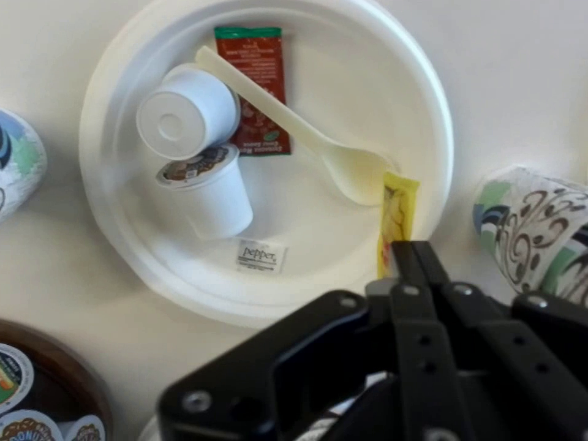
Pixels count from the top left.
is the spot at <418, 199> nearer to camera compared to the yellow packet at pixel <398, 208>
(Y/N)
N
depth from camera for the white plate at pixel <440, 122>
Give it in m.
0.273 meters
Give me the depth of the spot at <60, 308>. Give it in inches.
13.2 inches
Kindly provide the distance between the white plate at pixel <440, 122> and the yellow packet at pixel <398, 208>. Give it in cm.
12.7 centimeters
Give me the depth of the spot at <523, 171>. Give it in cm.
28.8 centimeters
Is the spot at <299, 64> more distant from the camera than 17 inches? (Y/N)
N
